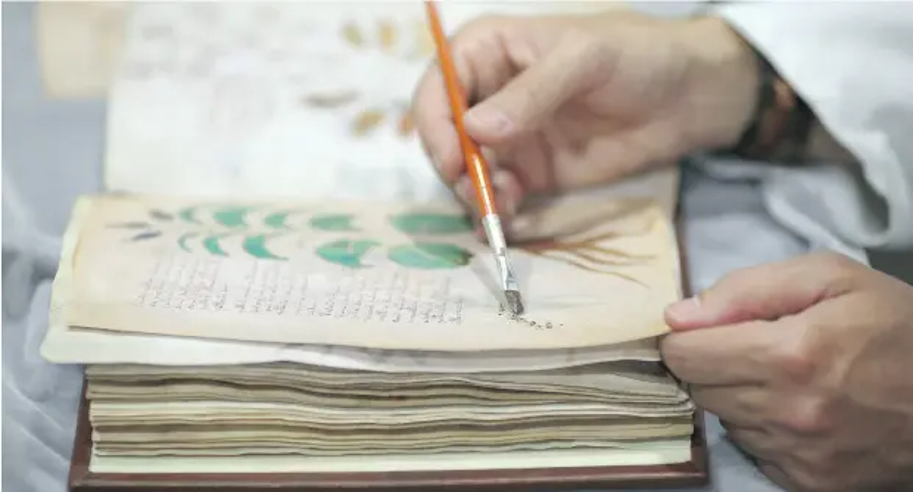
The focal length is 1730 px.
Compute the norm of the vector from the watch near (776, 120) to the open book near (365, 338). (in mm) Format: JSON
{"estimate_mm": 251}
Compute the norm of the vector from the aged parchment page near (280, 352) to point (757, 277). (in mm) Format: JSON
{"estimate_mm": 177}
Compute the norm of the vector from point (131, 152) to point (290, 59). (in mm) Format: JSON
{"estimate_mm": 103}
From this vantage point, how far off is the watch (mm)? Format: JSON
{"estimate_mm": 776}
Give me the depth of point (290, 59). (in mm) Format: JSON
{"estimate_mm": 826}
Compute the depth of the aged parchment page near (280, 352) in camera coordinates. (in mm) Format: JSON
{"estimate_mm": 619}
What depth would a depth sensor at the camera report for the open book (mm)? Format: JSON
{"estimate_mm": 621}
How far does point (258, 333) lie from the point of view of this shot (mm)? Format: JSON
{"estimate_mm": 624}
